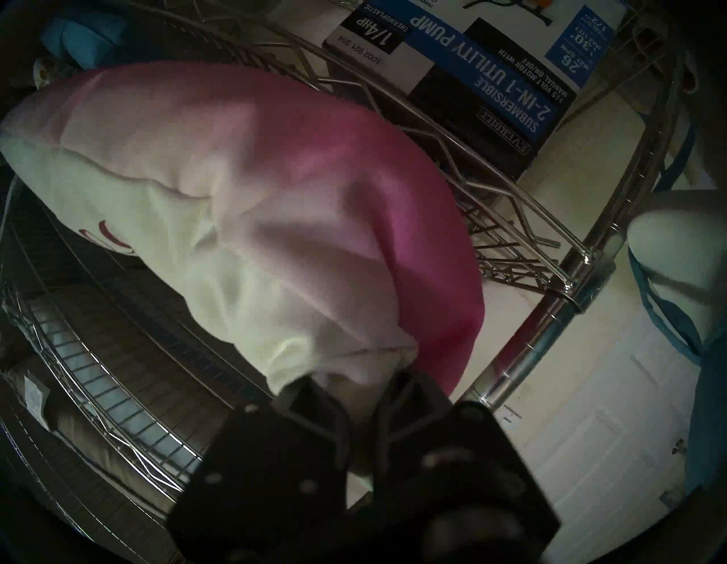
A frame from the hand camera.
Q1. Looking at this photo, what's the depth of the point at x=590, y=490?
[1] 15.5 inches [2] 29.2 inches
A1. 2

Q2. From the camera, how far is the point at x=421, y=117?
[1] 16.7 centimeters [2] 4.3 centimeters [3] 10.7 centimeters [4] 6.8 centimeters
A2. 1

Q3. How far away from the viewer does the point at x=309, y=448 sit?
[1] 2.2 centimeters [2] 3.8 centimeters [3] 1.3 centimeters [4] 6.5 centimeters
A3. 4

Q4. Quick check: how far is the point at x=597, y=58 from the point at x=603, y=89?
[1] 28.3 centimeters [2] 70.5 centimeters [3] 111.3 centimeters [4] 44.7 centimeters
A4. 1

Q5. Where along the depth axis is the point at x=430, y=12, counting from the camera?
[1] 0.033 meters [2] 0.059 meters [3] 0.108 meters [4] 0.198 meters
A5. 4

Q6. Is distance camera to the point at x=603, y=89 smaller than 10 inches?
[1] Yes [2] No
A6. 2

